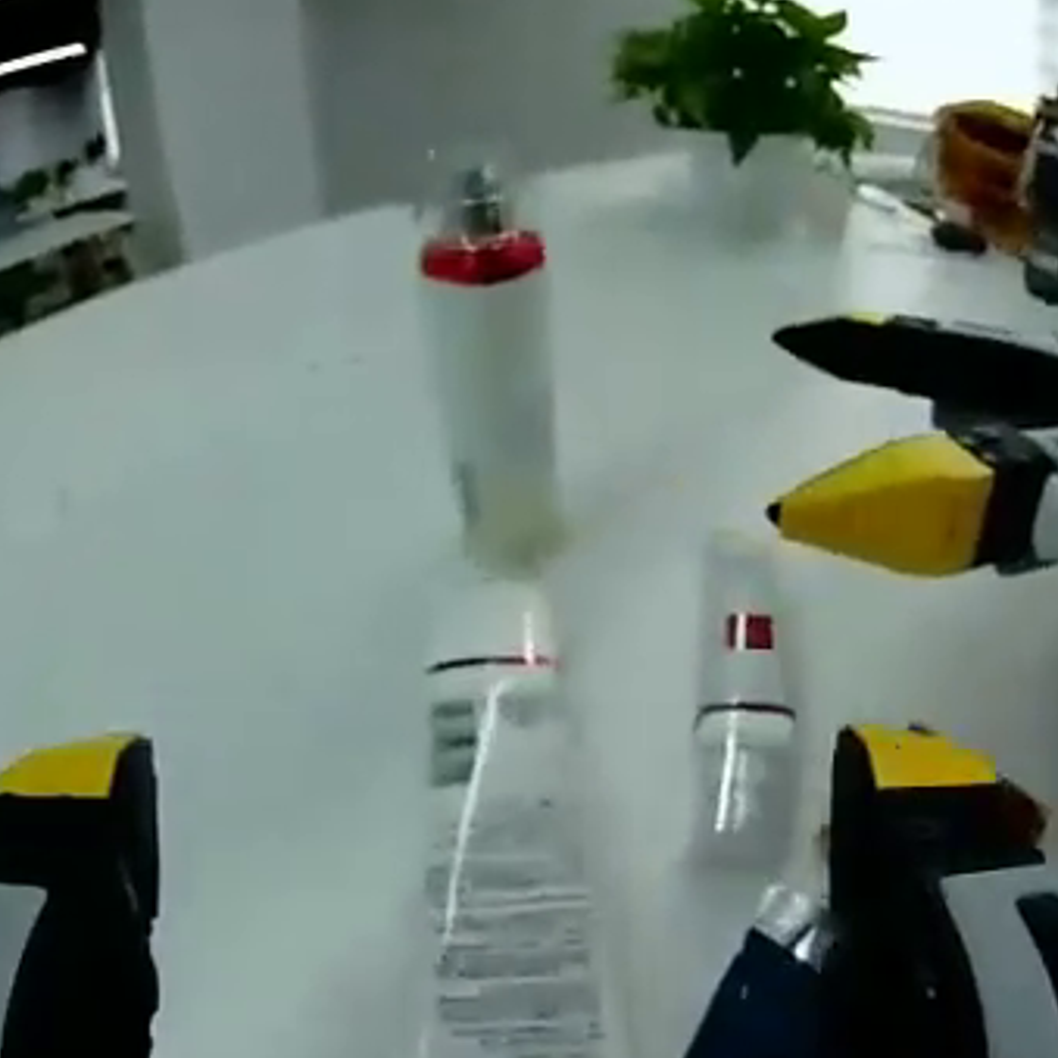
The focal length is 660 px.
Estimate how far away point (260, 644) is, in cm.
24.3
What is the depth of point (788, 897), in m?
0.133
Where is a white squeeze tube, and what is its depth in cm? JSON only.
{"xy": [532, 978], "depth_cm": 11.5}
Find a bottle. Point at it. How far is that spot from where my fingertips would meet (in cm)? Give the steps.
Where the fingertips would meet: pixel (465, 694), depth ≈ 12.4 cm
Bottle: pixel (485, 266), depth ≈ 22.3 cm
Ahead = object depth − fingertip depth = 22.3 − 12.4 = 9.9 cm
Right of the fingertips ≈ 0.5 cm
Down from the fingertips ≈ -11.0 cm
Total distance = √(ahead² + right² + down²) = √(9.9² + 0.5² + (-11.0)²) = 14.8 cm
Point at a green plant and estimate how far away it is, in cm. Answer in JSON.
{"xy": [747, 70], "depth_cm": 68.8}
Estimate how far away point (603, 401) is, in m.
0.395
